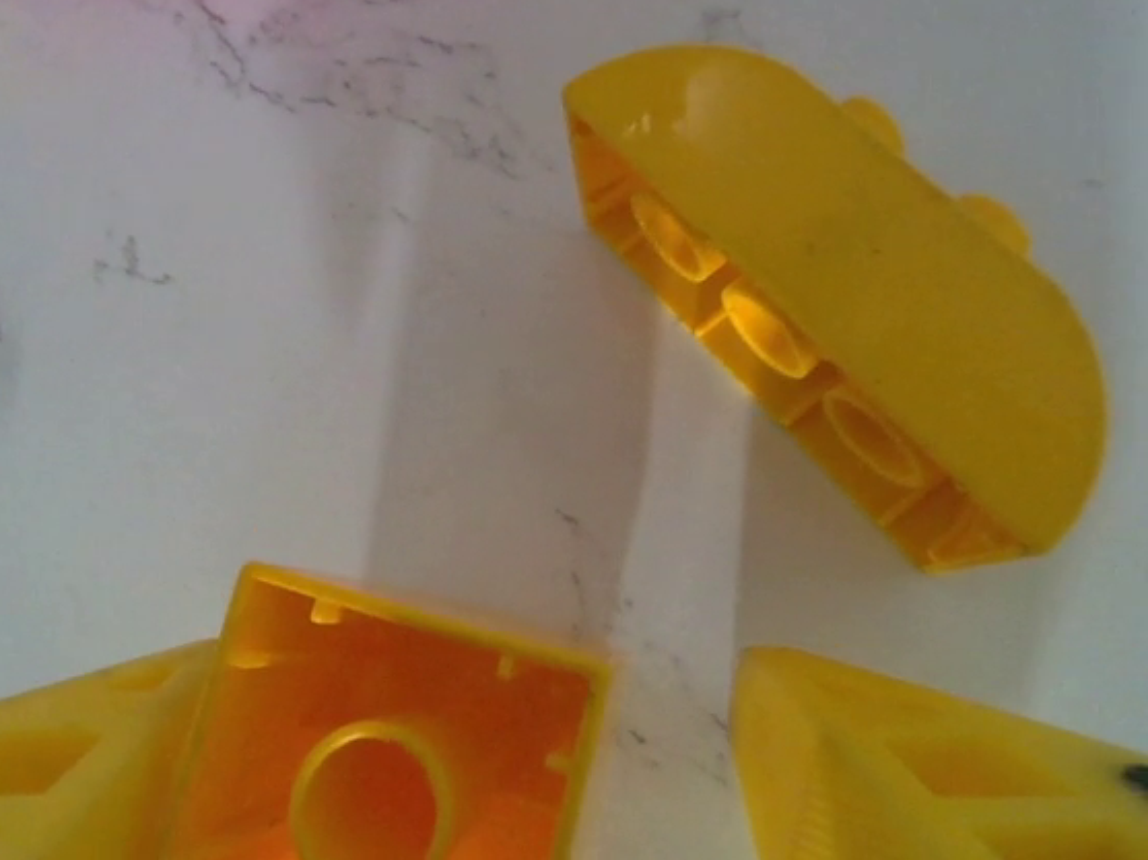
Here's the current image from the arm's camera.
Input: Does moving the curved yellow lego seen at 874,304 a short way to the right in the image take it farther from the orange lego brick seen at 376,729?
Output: Yes
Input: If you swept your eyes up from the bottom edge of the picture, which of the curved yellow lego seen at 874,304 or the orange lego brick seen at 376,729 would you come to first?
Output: The orange lego brick
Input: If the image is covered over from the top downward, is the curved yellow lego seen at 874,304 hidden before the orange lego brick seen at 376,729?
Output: Yes
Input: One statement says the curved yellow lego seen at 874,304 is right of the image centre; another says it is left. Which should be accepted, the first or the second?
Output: The first
